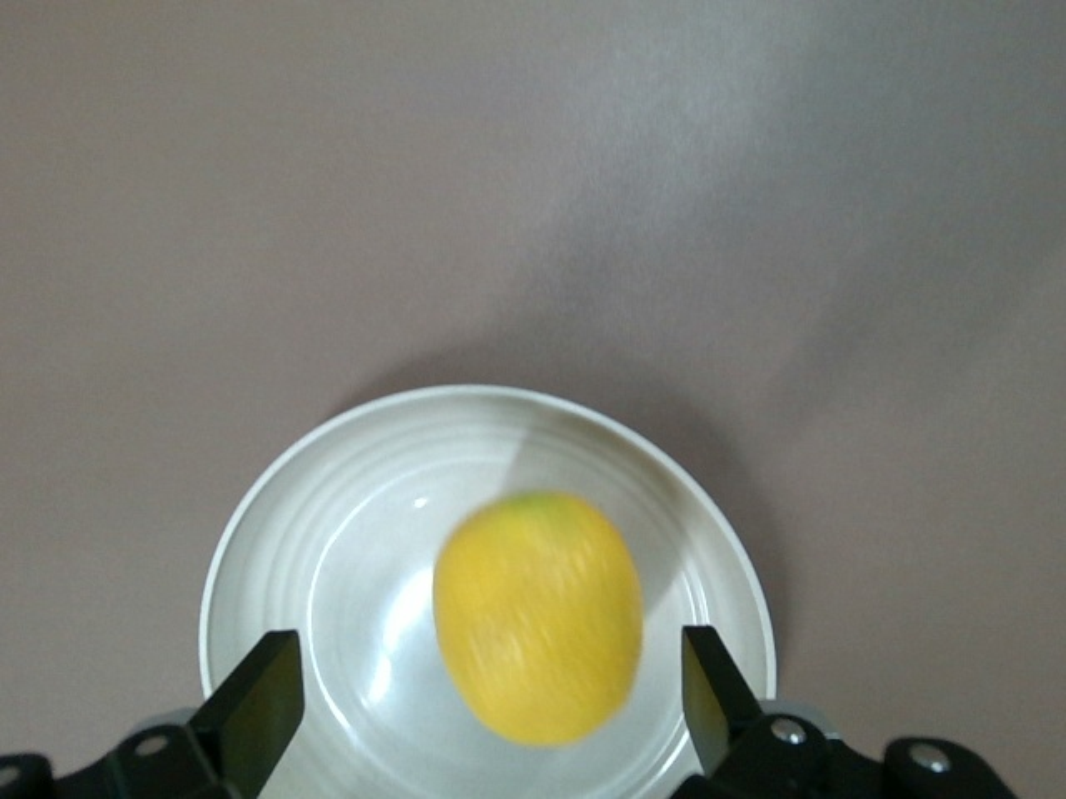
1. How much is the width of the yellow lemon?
About 64 millimetres
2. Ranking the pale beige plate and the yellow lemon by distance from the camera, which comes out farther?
The pale beige plate
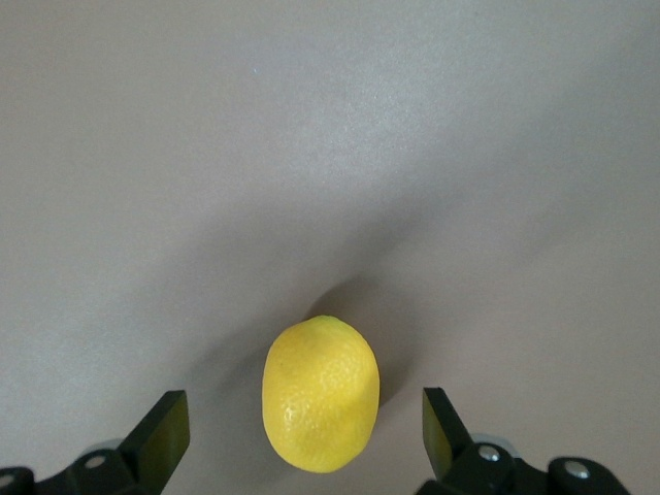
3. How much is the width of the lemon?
About 61 millimetres
